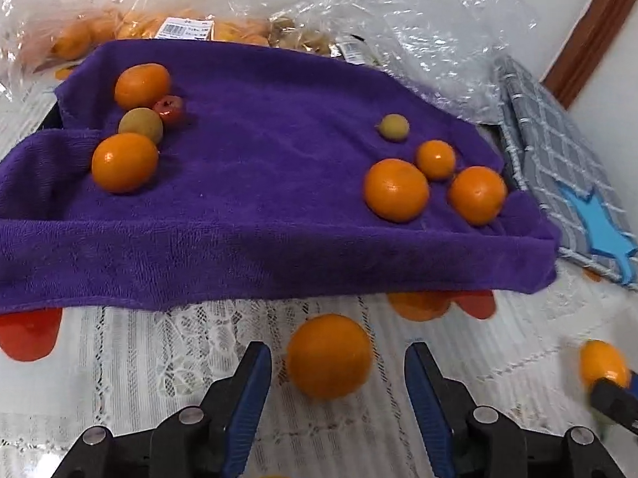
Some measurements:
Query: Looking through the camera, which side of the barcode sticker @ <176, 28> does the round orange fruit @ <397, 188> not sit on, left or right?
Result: left
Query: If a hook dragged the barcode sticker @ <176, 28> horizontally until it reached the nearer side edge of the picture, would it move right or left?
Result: left
